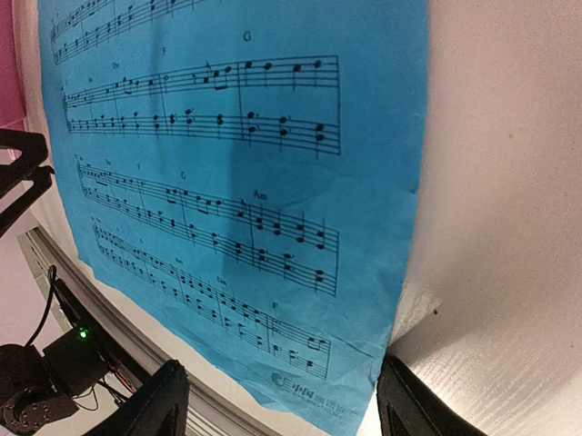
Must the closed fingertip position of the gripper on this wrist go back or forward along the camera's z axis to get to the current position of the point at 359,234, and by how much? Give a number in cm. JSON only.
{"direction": "back", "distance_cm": 1.7}

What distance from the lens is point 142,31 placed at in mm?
86

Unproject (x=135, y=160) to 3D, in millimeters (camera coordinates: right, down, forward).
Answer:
(-61, -24, 118)

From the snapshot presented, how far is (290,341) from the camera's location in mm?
108

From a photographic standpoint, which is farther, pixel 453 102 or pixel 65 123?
pixel 65 123

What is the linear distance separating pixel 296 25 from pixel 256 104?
0.075 feet

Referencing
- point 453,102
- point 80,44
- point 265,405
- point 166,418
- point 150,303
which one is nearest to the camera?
point 453,102

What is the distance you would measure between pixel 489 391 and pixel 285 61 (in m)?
0.112

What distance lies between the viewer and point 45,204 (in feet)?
0.827

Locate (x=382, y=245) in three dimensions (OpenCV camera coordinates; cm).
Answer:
(2.4, 0.7, 7.4)

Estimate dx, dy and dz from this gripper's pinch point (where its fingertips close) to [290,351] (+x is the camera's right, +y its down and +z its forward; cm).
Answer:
(0.3, -0.2, 1.7)

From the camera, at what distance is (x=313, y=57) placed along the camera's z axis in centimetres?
6.3

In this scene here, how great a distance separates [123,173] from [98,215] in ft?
0.185

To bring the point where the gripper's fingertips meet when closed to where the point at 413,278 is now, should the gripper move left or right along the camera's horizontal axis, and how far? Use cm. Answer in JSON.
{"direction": "right", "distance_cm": 3.3}

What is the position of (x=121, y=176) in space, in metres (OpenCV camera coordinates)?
(-0.076, -0.019, 0.131)

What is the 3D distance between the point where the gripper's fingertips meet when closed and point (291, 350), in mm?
17

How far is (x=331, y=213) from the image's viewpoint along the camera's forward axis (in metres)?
0.078

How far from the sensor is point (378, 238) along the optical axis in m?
0.074

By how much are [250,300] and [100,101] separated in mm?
109

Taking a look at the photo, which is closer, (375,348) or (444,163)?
(444,163)

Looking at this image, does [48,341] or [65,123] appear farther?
[48,341]

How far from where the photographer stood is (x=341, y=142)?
0.225ft

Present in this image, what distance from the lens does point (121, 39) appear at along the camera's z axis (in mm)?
94

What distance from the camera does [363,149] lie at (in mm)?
66

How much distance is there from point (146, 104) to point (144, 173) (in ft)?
0.099

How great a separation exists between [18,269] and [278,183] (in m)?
0.460

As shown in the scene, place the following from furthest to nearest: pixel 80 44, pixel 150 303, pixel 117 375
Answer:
pixel 117 375
pixel 150 303
pixel 80 44
